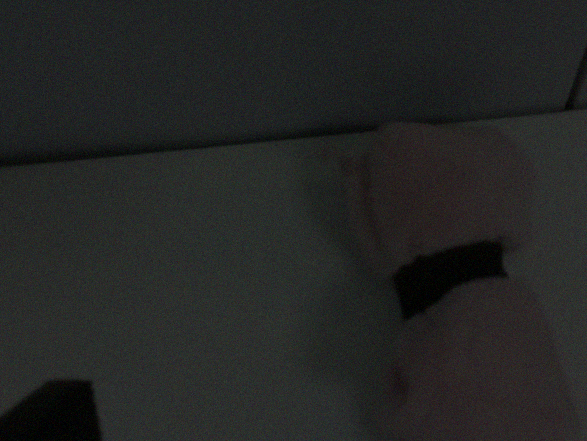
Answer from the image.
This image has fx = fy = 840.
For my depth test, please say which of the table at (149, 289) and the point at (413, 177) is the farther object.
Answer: the table at (149, 289)
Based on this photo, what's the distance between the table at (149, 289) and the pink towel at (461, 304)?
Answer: ~18.7 centimetres
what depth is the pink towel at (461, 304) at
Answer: ~36.0 centimetres
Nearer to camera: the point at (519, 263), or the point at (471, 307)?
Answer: the point at (471, 307)
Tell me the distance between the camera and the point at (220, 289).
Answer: ~46.4 centimetres
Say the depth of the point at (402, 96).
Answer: ~44.1 centimetres
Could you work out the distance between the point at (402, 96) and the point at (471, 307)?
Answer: ~13.2 centimetres
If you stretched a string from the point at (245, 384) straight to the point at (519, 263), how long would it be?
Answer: ~15.8 centimetres
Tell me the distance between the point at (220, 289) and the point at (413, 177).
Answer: ~13.7 centimetres
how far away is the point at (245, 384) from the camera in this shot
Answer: ~45.0 centimetres
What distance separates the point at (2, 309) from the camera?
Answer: ~48.3 centimetres
